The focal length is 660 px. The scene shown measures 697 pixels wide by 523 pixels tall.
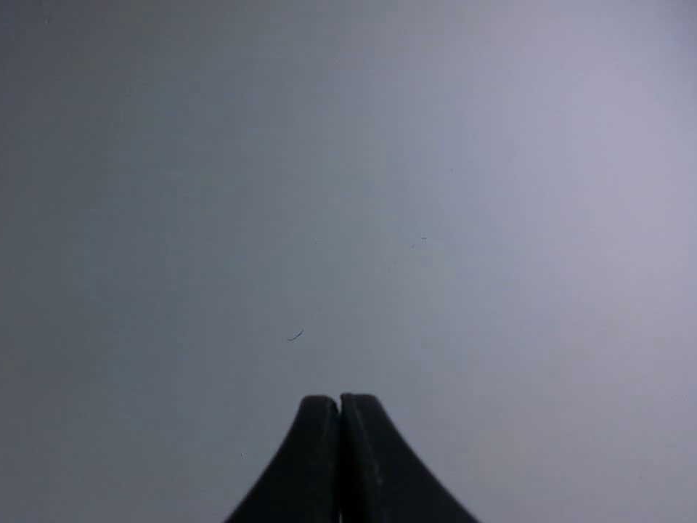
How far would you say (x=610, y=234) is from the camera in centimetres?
42.9

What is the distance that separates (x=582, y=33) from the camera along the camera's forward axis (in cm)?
46.0

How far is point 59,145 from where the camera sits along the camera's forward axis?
0.358 metres

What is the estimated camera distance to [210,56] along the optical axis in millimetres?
391

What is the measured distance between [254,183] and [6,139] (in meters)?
0.135

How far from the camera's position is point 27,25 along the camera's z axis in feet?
1.217

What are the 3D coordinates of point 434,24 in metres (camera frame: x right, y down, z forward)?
(0.055, -0.154, 0.434)

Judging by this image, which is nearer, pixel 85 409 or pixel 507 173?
pixel 85 409

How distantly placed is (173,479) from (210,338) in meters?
0.075

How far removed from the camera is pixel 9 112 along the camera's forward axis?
357 mm

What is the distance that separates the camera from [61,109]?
0.363 metres

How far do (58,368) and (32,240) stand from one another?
7.0 cm

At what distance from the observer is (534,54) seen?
17.56 inches

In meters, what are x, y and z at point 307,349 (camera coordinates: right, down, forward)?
(-0.023, 0.049, 0.366)

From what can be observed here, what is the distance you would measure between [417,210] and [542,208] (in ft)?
0.273

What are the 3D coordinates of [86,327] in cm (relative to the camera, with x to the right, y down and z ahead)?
(-13.8, 3.5, 34.2)

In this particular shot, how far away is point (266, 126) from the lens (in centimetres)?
38.8

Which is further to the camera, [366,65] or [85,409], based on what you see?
[366,65]

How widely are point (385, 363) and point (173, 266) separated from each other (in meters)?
0.131

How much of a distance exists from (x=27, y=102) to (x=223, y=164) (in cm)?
11.1
